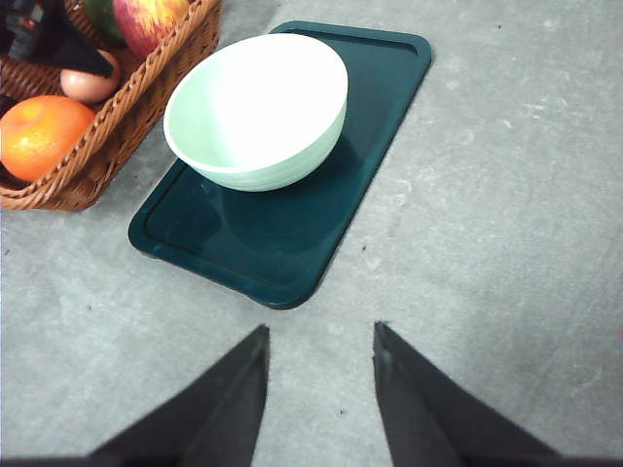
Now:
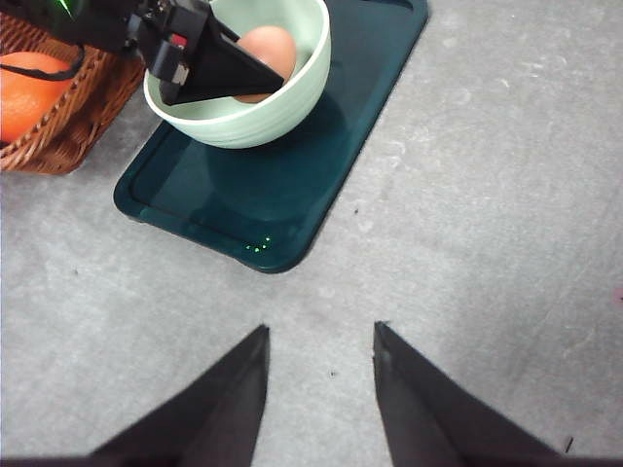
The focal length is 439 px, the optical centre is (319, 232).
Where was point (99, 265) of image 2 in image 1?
[113, 300]
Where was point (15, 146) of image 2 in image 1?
[35, 186]
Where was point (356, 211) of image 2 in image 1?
[364, 248]
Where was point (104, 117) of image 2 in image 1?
[120, 156]
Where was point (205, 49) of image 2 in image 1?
moved
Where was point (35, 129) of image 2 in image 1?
[55, 170]
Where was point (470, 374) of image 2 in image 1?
hidden
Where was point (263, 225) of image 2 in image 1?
[273, 262]
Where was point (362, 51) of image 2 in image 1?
[369, 93]
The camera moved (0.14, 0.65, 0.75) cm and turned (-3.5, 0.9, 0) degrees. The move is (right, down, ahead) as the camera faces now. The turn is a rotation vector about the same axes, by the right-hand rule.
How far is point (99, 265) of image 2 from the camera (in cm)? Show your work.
Match in image 1: (113, 300)
Lens distortion: small
Without the rotation = (113, 300) rotated by (3.5, -0.9, 0) degrees = (106, 273)
Disparity in y = 273 − 265 = 8 px, too small to triangulate
Depth by eye ≈ 31.8 cm
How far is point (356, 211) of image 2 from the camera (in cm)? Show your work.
Match in image 1: (364, 248)
Lens distortion: small
Without the rotation = (364, 248) rotated by (3.5, -0.9, 0) degrees = (357, 221)
Disparity in y = 221 − 211 = 10 px
Pixels from centre = 221 − 232 = -11 px
Depth = (focal length × move down − pixels from centre × move ahead) / disparity = (439 × 0.65 − (-11) × 0.75) / 10 = (285.35 − (-8.25)) / 10 = 293.6 / 10 = 29.4 cm
